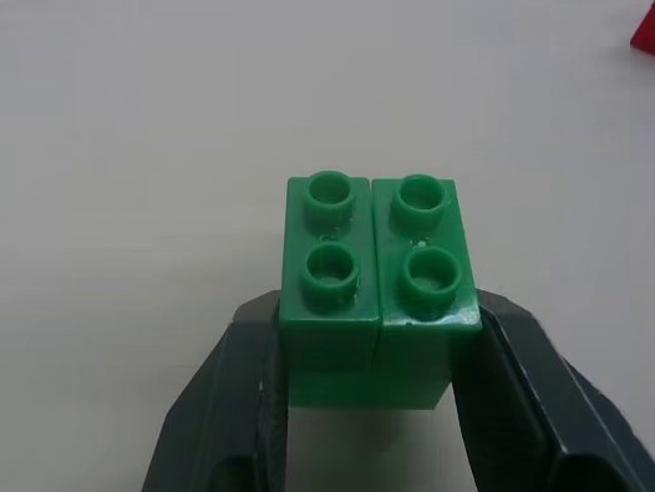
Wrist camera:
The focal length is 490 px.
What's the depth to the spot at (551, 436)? ~5.9 centimetres
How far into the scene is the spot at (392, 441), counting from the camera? ~9.1 centimetres
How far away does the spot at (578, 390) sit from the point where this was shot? ~6.3 centimetres
